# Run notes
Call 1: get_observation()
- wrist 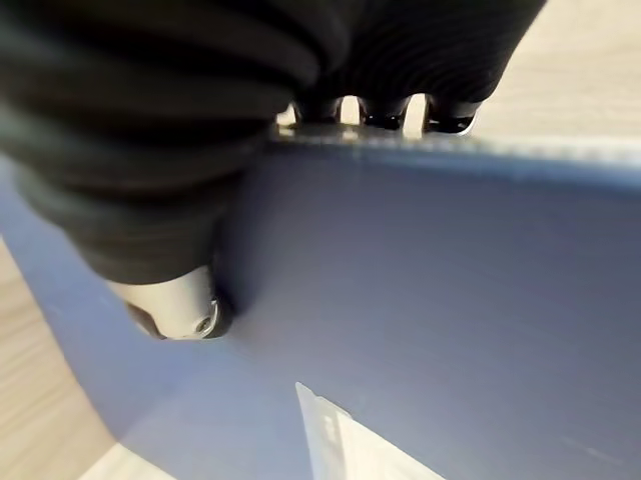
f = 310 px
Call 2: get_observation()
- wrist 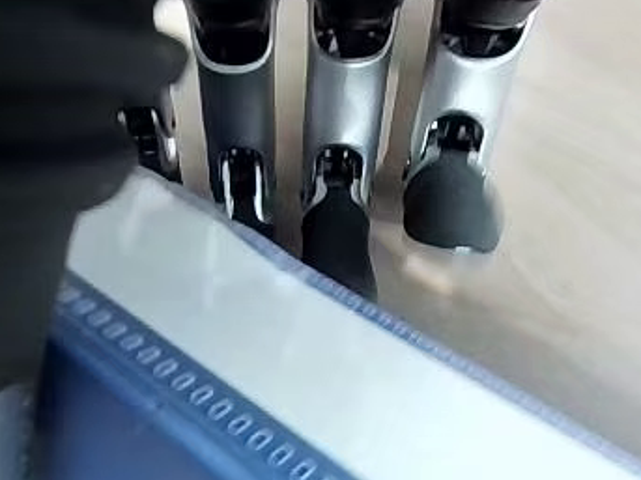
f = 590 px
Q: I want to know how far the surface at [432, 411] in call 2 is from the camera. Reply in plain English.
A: It's about 90 millimeters away.
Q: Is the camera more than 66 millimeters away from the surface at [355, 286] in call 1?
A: yes
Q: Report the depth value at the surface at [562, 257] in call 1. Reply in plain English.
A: Close to 73 millimeters.
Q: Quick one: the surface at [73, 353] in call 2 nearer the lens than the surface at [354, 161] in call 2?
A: yes
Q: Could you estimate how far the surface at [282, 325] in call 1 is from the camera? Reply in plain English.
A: It's about 127 millimeters away.
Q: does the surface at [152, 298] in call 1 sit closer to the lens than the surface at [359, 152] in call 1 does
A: no
